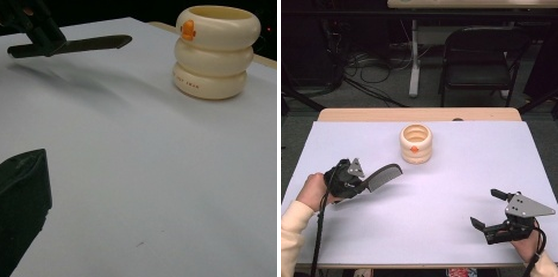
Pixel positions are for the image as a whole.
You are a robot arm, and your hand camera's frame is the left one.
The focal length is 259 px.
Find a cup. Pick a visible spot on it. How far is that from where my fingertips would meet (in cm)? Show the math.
Where the fingertips would meet: at (172, 157), depth ≈ 11.2 cm
Cup: at (215, 50), depth ≈ 30.2 cm
Ahead = object depth - fingertip depth = 30.2 - 11.2 = 19.0 cm
Right of the fingertips ≈ 6.6 cm
Down from the fingertips ≈ -11.4 cm
Total distance = sqrt(ahead^2 + right^2 + down^2) = sqrt(19.0^2 + 6.6^2 + (-11.4)^2) = 23.1 cm
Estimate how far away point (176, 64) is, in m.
0.35
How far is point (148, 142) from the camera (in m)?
0.27
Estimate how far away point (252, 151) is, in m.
0.26
